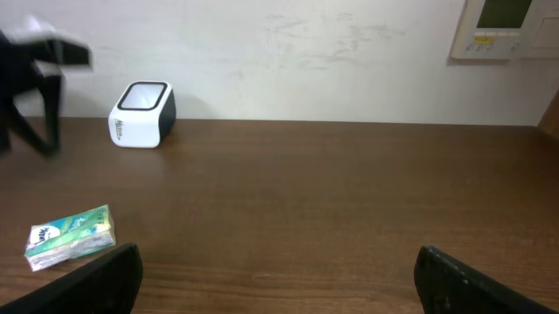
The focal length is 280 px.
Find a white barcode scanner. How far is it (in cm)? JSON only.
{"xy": [142, 116], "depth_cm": 48.7}
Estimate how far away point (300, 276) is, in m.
0.284
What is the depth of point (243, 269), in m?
0.291
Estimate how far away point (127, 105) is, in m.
0.509
